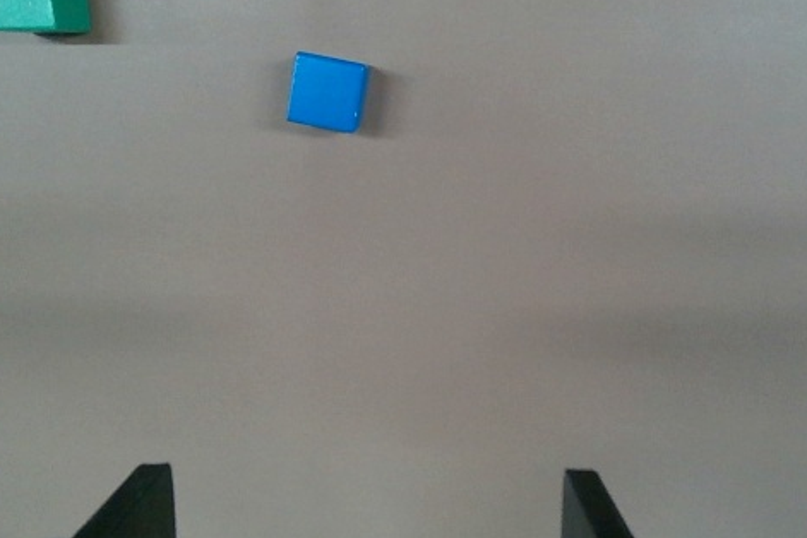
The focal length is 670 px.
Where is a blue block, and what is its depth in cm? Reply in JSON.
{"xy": [329, 88], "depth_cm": 46.7}
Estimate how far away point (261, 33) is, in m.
0.51
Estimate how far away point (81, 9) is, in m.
0.49
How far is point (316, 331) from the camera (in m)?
0.57
